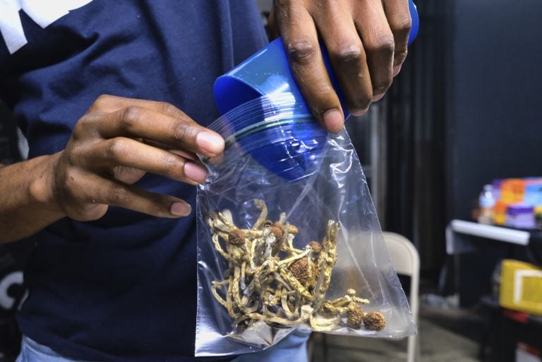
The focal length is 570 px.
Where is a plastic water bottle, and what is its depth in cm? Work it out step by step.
Pixel: (486, 205)
Endpoints: (485, 223), (488, 184)
Span in the image = √((488 − 485)² + (223 − 184)²) = 39 px
Actual span ≈ 19.0 cm
Depth = focal length × actual span ÷ span in the image = 570 × 19.0 ÷ 39 = 277.7 cm
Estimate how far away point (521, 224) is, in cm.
240.2
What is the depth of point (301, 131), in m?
0.609
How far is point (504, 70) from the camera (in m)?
3.450
